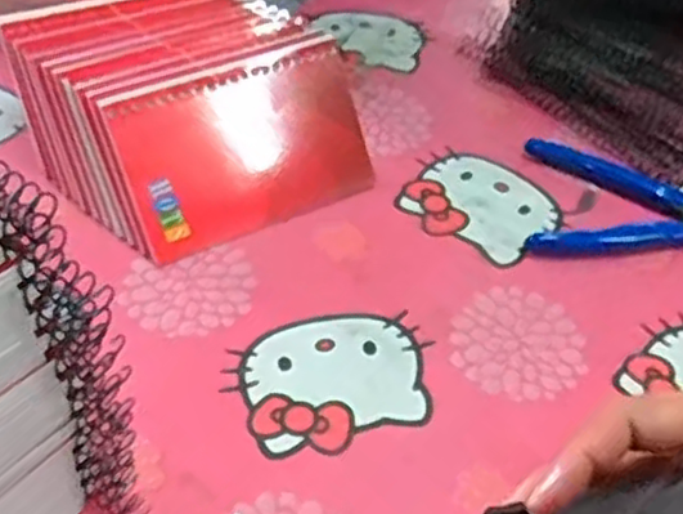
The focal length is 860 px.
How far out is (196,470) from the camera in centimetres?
34.2

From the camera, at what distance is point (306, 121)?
44.6 cm

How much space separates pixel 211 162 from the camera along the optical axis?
0.431m

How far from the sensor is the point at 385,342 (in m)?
0.400

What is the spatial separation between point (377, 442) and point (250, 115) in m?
0.179

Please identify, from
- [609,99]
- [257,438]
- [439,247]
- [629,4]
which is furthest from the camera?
[629,4]

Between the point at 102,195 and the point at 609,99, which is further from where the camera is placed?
the point at 609,99

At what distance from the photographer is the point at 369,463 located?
35.5 centimetres

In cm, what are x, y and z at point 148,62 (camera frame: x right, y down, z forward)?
(-9.8, -9.8, 43.5)

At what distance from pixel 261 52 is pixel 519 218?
0.531 feet

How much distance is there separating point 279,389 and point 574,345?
142 millimetres

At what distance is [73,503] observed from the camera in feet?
1.039

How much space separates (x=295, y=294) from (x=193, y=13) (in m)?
0.167

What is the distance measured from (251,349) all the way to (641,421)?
7.03 inches

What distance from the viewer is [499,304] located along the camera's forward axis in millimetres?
425

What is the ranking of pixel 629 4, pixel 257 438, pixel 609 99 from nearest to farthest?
1. pixel 257 438
2. pixel 609 99
3. pixel 629 4

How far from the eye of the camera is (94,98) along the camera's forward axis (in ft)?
1.354

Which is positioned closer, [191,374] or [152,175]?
[191,374]

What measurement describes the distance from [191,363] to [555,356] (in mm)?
169

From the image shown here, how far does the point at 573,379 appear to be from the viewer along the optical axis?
397mm

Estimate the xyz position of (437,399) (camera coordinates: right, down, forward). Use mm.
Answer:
(43, 63, 382)

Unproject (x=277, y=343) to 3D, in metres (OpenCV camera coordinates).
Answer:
(-0.030, 0.040, 0.394)

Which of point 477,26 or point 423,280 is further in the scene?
point 477,26
